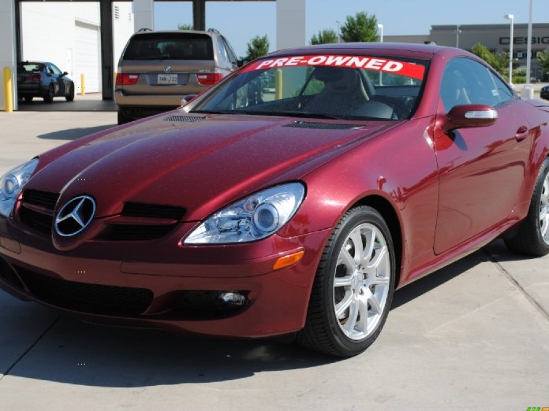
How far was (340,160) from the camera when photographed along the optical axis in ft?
11.6

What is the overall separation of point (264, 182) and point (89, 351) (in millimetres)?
1152

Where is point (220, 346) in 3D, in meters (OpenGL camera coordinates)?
(-0.25, -0.66, -3.77)

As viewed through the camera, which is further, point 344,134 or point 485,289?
point 485,289

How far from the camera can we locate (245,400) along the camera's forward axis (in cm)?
317

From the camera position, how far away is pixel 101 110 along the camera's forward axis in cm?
2333

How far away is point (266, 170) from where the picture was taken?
3.43 metres

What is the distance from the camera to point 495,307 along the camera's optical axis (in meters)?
4.45

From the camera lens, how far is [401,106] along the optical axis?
4.29 m

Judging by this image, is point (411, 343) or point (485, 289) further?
point (485, 289)

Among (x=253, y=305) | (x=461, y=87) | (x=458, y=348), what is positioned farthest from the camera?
(x=461, y=87)

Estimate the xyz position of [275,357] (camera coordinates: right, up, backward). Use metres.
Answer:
(0.00, -0.68, -3.64)

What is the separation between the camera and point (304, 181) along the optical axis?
11.0ft

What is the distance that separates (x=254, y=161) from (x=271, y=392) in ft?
3.23

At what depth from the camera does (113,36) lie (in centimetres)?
3277

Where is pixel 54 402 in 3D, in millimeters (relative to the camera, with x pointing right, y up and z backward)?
(-845, -759, -3120)

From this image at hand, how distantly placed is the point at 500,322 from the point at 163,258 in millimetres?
1931

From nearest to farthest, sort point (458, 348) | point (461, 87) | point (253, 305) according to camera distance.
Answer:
point (253, 305)
point (458, 348)
point (461, 87)

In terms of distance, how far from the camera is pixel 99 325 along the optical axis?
3644mm

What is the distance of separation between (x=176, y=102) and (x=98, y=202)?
8.72m

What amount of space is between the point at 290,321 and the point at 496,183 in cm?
195

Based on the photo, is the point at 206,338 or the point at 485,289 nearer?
the point at 206,338

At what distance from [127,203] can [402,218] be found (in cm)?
128
